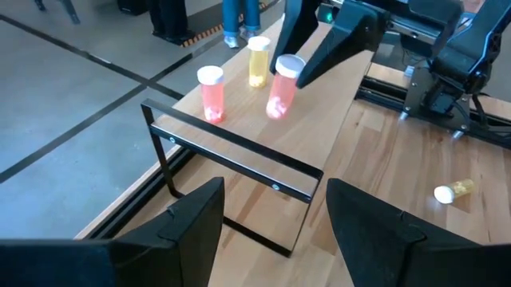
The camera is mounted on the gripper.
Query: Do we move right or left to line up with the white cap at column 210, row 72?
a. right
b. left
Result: b
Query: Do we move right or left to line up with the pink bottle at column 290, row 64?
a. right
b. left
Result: a
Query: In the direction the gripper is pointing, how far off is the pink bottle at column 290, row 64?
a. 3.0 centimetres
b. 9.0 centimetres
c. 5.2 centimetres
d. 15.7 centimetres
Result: d
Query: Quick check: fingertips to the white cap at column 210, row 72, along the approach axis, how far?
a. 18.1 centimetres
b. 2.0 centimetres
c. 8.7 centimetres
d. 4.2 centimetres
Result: a
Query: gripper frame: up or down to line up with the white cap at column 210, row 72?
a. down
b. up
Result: b
